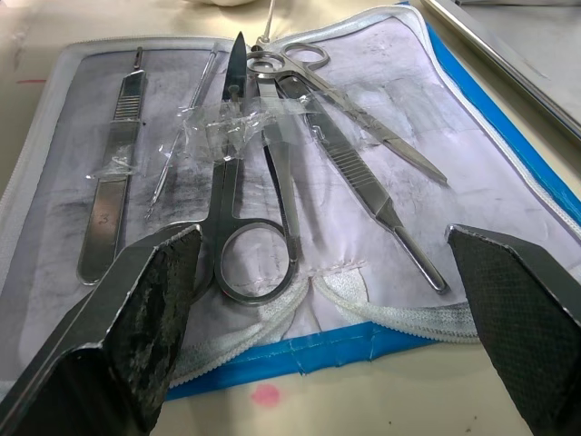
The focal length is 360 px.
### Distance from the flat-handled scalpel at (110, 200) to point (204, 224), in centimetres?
3.3 centimetres.

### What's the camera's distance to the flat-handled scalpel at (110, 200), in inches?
4.5 inches.

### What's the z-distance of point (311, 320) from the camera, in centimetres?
9.1 centimetres.

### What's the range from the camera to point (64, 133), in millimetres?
135 millimetres.

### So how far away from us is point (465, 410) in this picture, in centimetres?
7.9 centimetres.

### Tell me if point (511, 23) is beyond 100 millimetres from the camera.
Yep.

